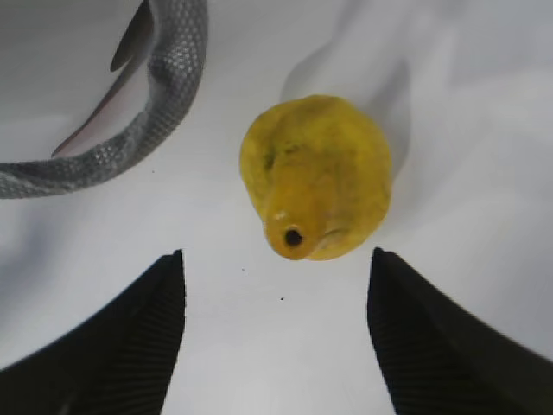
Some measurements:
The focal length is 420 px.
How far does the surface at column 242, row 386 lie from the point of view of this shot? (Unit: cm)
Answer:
Approx. 24.9 centimeters
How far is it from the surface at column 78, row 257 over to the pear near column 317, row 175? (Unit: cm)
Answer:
Approx. 18.9 centimeters
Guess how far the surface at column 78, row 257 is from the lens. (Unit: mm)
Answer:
Approx. 273 millimeters
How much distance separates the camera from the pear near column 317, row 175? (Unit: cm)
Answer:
Approx. 15.8 centimeters
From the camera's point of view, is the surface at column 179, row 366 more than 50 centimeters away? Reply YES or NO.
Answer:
NO
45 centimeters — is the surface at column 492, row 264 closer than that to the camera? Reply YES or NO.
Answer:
YES
